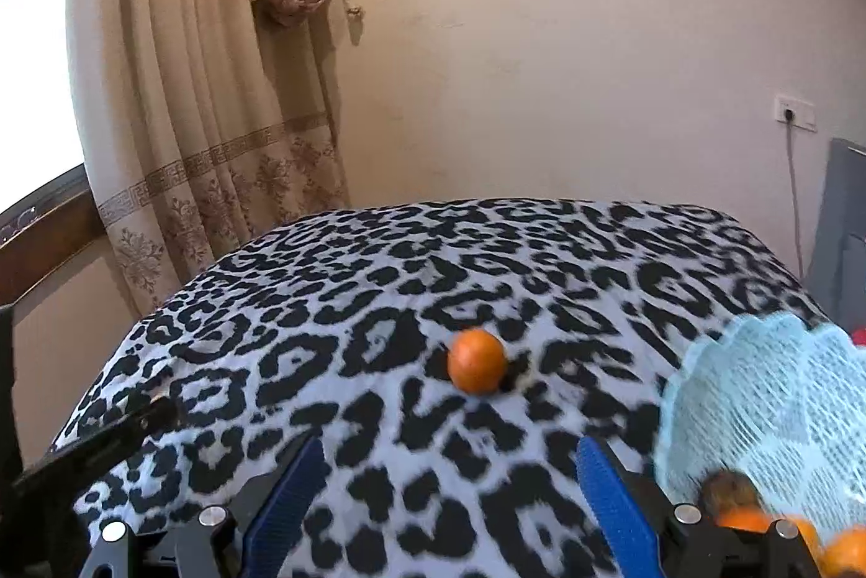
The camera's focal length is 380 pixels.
The large orange at pixel x=476, y=357 is approximately 0.04 m in width.
From the lens, the pale blue lattice basket is about 0.18 m away.
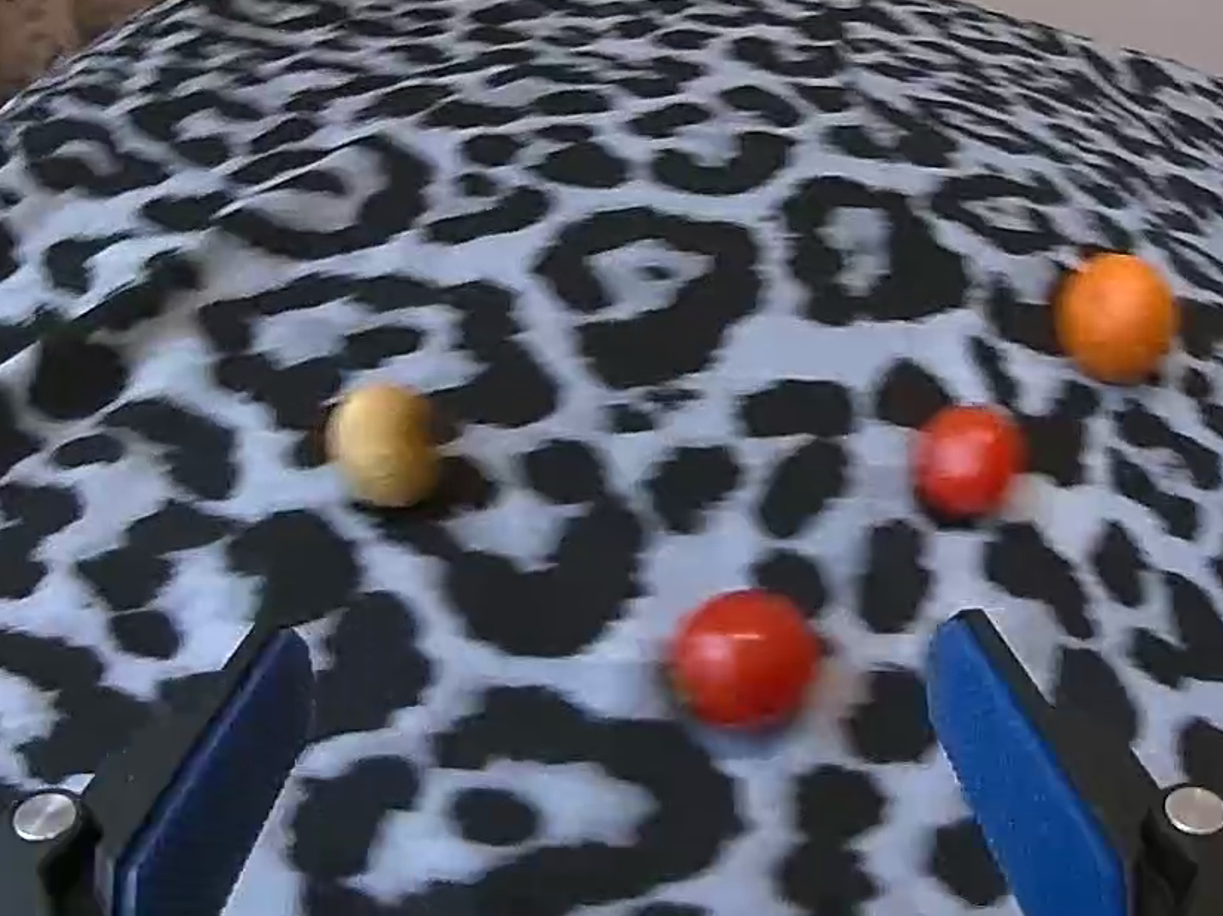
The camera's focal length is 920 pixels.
The smaller red tomato at pixel x=747, y=648 is approximately 0.03 m in width.
From the lens, the smaller red tomato at pixel x=747, y=648 is about 0.17 m away.
